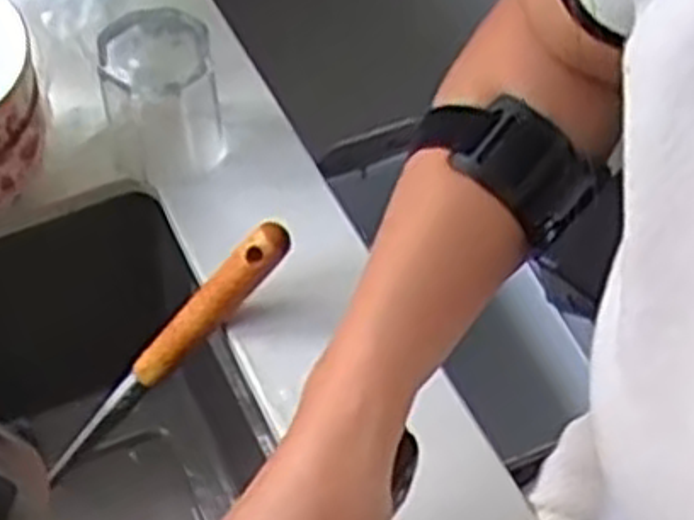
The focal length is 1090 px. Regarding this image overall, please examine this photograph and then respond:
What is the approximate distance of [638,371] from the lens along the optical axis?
0.30m

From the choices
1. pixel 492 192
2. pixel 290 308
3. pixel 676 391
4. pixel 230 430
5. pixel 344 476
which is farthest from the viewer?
pixel 230 430

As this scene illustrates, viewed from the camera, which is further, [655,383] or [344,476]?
[344,476]

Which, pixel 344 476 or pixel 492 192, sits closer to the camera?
pixel 344 476

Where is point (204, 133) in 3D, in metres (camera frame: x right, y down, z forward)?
(-0.086, -0.076, 0.654)

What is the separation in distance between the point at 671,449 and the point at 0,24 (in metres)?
0.50

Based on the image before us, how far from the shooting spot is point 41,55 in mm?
608

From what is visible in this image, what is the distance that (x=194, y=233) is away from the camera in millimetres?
640

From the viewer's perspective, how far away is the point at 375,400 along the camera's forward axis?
1.332 feet

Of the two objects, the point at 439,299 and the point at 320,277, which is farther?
the point at 320,277

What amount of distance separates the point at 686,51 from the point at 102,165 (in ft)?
1.45

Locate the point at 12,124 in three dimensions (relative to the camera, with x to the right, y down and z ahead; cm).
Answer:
(-17.7, -7.2, 56.7)

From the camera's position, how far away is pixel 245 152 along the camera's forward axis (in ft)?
2.22

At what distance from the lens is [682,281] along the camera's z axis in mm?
282

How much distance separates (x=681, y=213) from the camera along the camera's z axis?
0.923ft

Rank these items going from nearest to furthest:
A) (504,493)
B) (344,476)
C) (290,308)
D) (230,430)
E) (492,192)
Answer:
(344,476)
(492,192)
(504,493)
(290,308)
(230,430)

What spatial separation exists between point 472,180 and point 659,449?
6.32 inches

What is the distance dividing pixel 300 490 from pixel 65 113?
13.90 inches

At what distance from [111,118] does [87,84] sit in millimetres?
25

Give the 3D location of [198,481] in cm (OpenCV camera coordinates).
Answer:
(-11.2, 16.8, 80.7)

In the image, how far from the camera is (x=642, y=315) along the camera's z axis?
0.969 ft

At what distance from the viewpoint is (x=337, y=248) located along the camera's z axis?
0.63 m

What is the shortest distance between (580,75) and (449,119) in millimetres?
53
